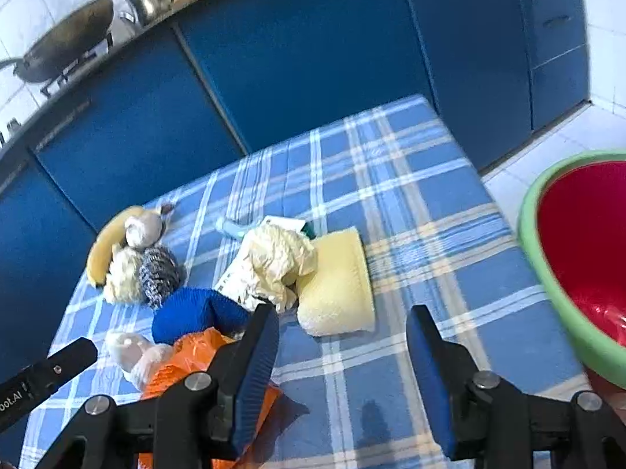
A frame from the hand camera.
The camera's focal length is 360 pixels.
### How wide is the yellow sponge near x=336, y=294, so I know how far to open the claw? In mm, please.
I'd put it at 51 mm.

